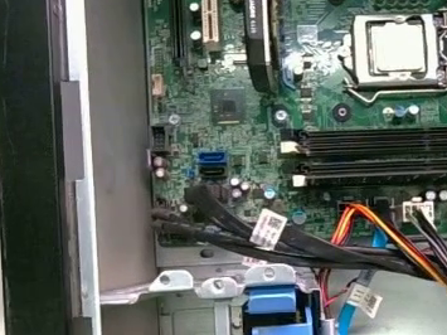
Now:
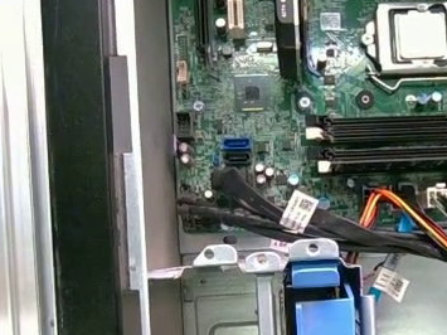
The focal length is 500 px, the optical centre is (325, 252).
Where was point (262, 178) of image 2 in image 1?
[238, 192]
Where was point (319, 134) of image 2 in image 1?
[294, 147]
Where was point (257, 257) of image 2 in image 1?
[214, 283]
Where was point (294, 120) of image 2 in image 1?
[270, 133]
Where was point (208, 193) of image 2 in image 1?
[183, 207]
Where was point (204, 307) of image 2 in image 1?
[182, 321]
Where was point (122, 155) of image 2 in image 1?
[74, 182]
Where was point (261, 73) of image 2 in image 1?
[237, 86]
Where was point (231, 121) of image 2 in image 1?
[207, 134]
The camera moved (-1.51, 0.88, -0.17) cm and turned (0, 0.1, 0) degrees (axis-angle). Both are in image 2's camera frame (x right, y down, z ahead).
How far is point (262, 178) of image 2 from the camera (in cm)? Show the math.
Match in image 1: (238, 192)
Lens distortion: small
With the camera's turn undone = (238, 192) rotated by (0, -0.1, 0) degrees = (237, 192)
Parallax in x = 237 - 262 = -25 px
Pixels from centre = 237 - 325 = -88 px
Depth = (focal length × move right - pixels from centre × move ahead) / parallax = (500 × (-1.51) - (-88) × (-0.17)) / (-25) = (-755 - 14.96) / (-25) = -769.96 / (-25) = 30.8 cm
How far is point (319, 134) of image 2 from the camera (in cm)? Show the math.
Match in image 1: (294, 147)
Lens distortion: small
With the camera's turn undone = (294, 147) rotated by (0, -0.1, 0) degrees = (293, 147)
Parallax in x = 293 - 319 = -26 px
Pixels from centre = 293 - 325 = -32 px
Depth = (focal length × move right - pixels from centre × move ahead) / parallax = (500 × (-1.51) - (-32) × (-0.17)) / (-26) = (-755 - 5.44) / (-26) = -760.44 / (-26) = 29.2 cm
